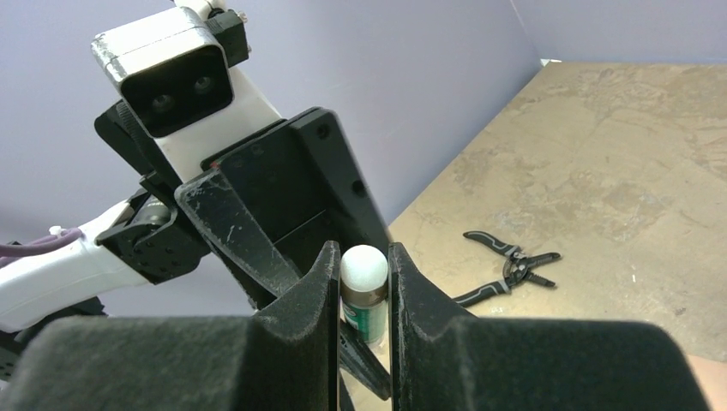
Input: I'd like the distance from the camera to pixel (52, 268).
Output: ~12 in
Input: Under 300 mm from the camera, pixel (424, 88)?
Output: No
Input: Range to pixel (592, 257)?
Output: ~18 in
